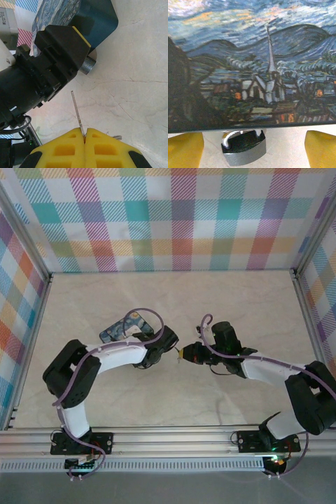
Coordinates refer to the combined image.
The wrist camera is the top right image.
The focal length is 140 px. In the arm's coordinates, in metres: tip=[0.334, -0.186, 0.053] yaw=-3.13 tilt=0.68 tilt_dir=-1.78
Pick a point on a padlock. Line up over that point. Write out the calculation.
Padlock: at (245, 152)
Spot straight below the gripper: (251, 136)
Error right in the picture: about -0.004 m
Error up in the picture: about -0.010 m
Picture right, in the arm's axes = (cos(yaw), sin(yaw)) = (cos(-3.13), sin(-3.13)) = (-1.000, -0.012)
Picture up, in the arm's axes = (-sin(yaw), cos(yaw)) = (0.012, -1.000)
Move = error right * picture right + error up * picture up = -0.004 * (-1.000, -0.012) + (-0.010) * (0.012, -1.000) = (0.004, 0.010) m
Target = tip + move = (0.334, -0.186) + (0.004, 0.010) = (0.338, -0.176) m
Distance to move = sqrt(0.004^2 + 0.010^2) = 0.011 m
Lined up before moving (within 0.02 m)? 0.011 < 0.02, so yes
